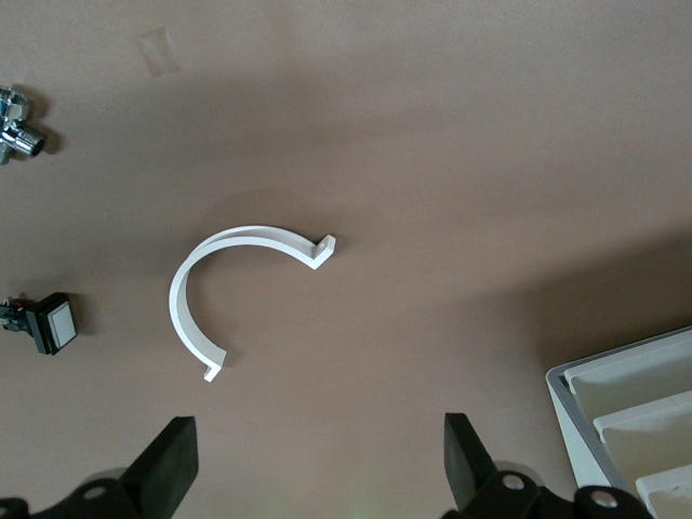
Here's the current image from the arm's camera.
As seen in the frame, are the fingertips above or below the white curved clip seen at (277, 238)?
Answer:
The fingertips appear below the white curved clip seen at (277, 238) in the frame.
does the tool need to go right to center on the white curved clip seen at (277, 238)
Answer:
No.
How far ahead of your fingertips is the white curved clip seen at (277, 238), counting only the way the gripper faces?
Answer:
The fingertips would draw even with the white curved clip seen at (277, 238) after a forward move of 0.199 metres.
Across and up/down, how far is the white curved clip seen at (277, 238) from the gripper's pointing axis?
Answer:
Aligning the claw with the white curved clip seen at (277, 238) in the tool frame takes 0.051 metres to the left and 0.067 metres up.
